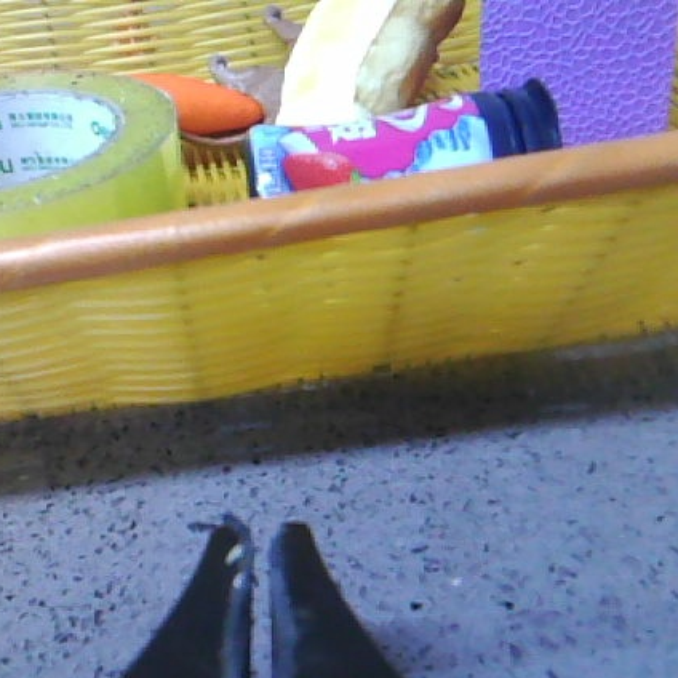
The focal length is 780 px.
**Question:** If you pull the orange carrot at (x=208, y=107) toward the centre of the photo, on which side of it are you, left or right?
[A] left
[B] right
**Answer:** [B]

**Question:** As a diptych made by cutting this image in two, which panel omits the part of the yellow basket at (x=603, y=240), right or left?
[A] left
[B] right
**Answer:** [A]

